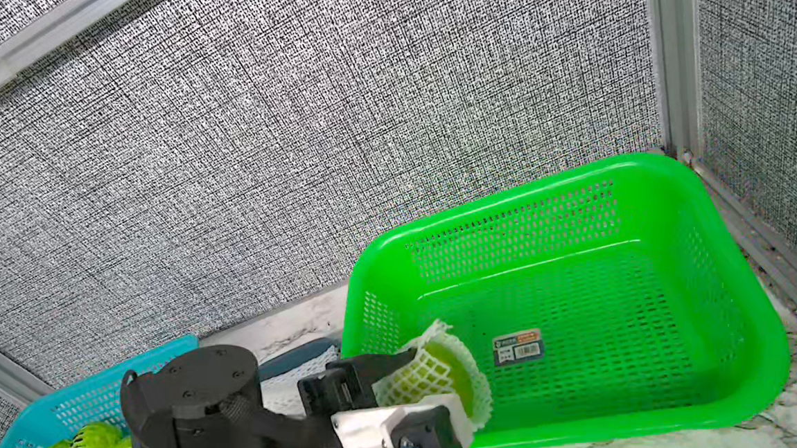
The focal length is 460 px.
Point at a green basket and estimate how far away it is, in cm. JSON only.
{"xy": [600, 258], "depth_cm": 56.2}
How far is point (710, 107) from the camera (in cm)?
56.3
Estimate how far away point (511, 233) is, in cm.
56.8
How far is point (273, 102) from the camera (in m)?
0.579
